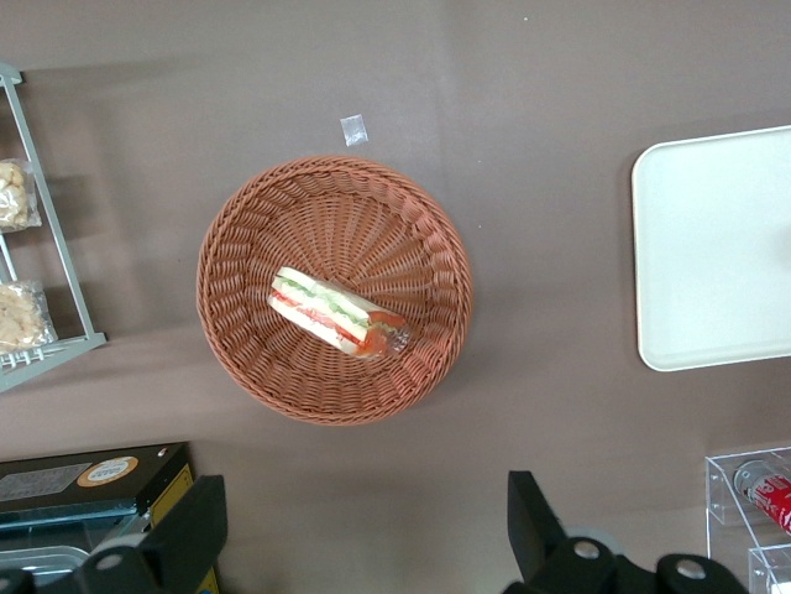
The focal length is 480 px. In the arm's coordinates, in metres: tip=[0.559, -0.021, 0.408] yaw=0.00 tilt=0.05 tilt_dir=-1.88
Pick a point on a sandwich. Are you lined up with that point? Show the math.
Sandwich: at (350, 322)
Spot straight below the gripper: (392, 275)
Gap right in the image ≈ -0.037 m
Gap up in the image ≈ -0.029 m
Image right, in the arm's axes = (cos(yaw), sin(yaw)) = (cos(0.00), sin(0.00)) = (1.000, 0.000)
Image up, in the arm's axes = (-sin(yaw), cos(yaw)) = (0.000, 1.000)
Move = gap right × image right + gap up × image up = -0.037 × (1.000, 0.000) + (-0.029) × (0.000, 1.000) = (-0.037, -0.029) m
New position = tip + move = (0.559, -0.021) + (-0.037, -0.029) = (0.522, -0.050) m
Length of the move = √((-0.037)² + (-0.029)²) = 0.047 m
Lined up (within 0.02 m)? 0.047 ≥ 0.02, so no
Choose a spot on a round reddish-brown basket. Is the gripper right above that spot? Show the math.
Round reddish-brown basket: at (347, 222)
Spot straight below the gripper: (392, 275)
Gap right in the image ≈ -0.049 m
Gap up in the image ≈ 0.060 m
Image right, in the arm's axes = (cos(yaw), sin(yaw)) = (cos(0.00), sin(0.00)) = (1.000, 0.000)
Image up, in the arm's axes = (-sin(yaw), cos(yaw)) = (0.000, 1.000)
Move = gap right × image right + gap up × image up = -0.049 × (1.000, 0.000) + 0.060 × (0.000, 1.000) = (-0.049, 0.060) m
New position = tip + move = (0.559, -0.021) + (-0.049, 0.060) = (0.510, 0.039) m
Length of the move = √((-0.049)² + 0.060²) = 0.077 m
Lined up (within 0.02 m)? 0.077 ≥ 0.02, so no
